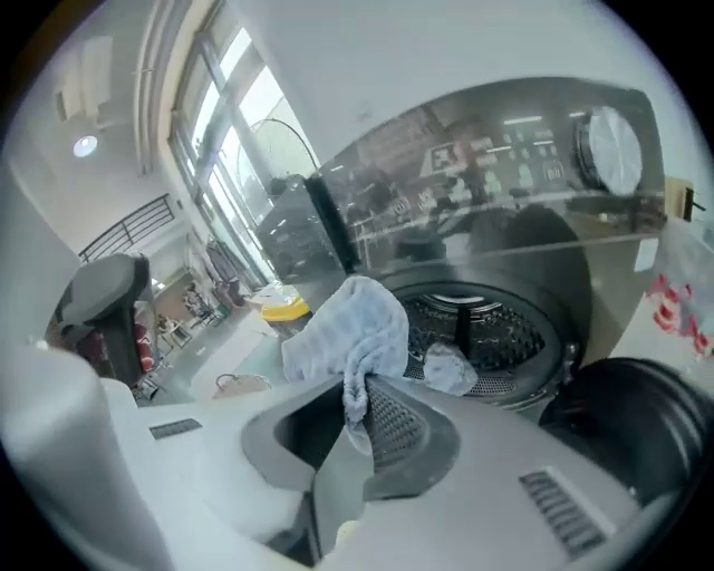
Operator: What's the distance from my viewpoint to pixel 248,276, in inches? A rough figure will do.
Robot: ~139in
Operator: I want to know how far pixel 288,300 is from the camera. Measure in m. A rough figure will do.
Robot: ~0.72m
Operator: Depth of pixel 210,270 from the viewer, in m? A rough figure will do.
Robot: ~2.59m
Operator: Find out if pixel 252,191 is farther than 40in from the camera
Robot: Yes
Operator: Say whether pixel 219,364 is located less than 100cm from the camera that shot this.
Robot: No
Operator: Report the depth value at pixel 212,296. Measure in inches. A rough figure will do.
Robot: ~139in
